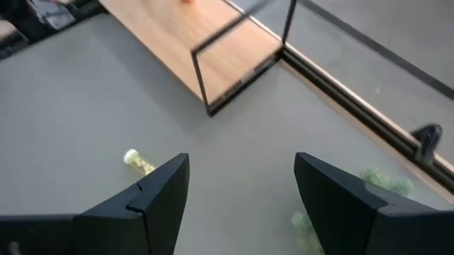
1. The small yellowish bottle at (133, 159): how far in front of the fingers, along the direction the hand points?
Roughly 26.0 cm
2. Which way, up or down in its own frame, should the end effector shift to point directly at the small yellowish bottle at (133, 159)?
Down
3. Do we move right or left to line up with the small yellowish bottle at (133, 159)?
Left
